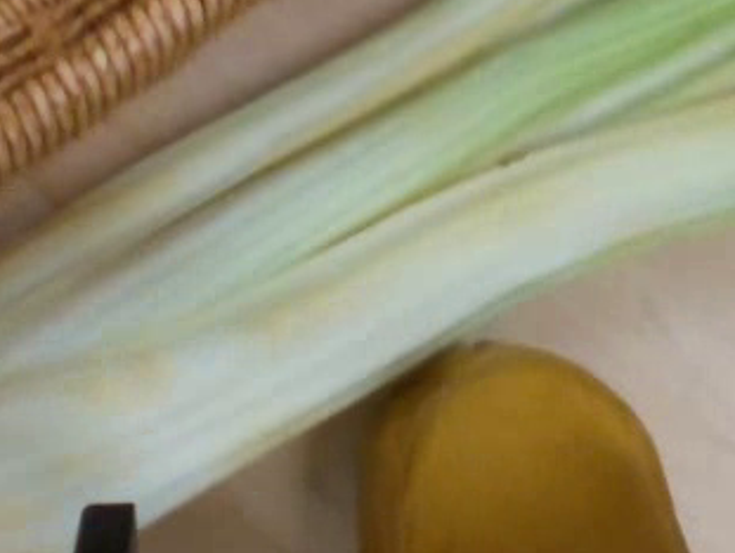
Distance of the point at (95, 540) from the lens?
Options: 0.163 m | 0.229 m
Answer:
0.163 m
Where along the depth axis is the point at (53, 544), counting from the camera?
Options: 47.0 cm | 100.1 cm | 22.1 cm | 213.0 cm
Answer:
22.1 cm
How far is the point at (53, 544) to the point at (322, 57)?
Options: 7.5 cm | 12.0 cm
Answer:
12.0 cm
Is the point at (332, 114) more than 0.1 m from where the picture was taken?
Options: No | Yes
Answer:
Yes
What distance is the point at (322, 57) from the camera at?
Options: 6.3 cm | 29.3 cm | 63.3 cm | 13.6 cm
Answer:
29.3 cm
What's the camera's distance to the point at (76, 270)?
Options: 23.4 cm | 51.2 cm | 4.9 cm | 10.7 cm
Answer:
23.4 cm
